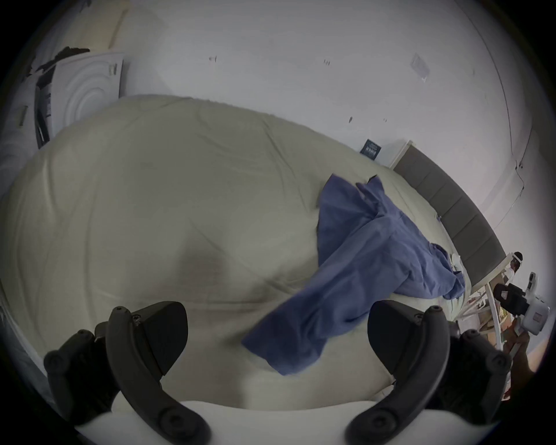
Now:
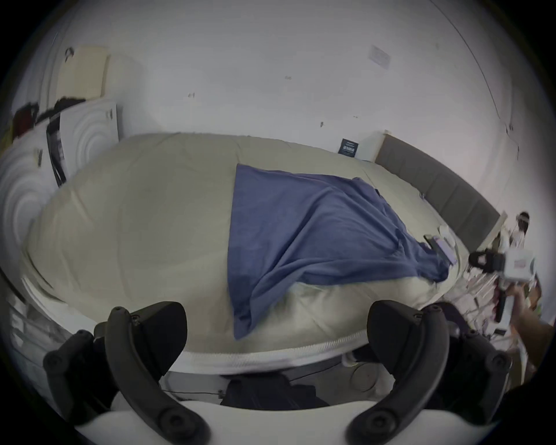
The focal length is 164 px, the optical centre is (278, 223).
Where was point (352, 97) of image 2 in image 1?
[386, 99]
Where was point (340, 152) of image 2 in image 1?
[362, 152]
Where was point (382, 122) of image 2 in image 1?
[408, 132]
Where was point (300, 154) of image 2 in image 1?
[332, 148]
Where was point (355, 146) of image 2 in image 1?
[378, 150]
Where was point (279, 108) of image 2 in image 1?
[310, 92]
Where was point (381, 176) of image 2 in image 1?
[404, 188]
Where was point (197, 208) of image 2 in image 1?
[228, 211]
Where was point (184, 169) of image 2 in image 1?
[200, 142]
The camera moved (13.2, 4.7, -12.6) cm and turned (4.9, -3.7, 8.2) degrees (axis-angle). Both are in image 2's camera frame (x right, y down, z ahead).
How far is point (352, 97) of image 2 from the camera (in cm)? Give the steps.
Same point in image 1: (386, 99)
Lens distortion: too large to triangulate
Depth ≈ 96.5 cm
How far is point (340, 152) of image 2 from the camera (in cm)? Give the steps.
Same point in image 1: (362, 152)
Lens distortion: too large to triangulate
Depth ≈ 128.0 cm
